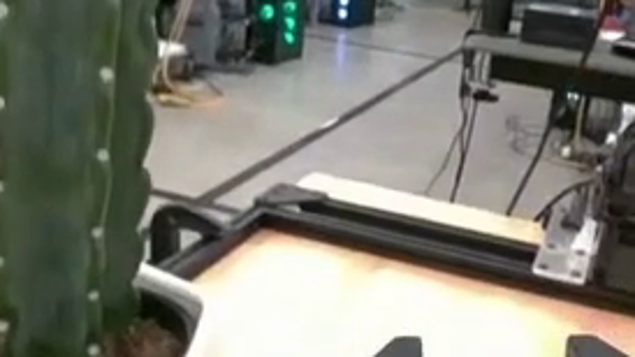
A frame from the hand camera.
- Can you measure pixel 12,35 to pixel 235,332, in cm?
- approx. 37.4cm
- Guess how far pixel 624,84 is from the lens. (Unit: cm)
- approx. 107.3cm
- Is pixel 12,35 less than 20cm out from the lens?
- no
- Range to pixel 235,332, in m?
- approx. 0.601m
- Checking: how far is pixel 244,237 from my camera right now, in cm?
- approx. 75.6cm
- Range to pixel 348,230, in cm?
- approx. 76.5cm
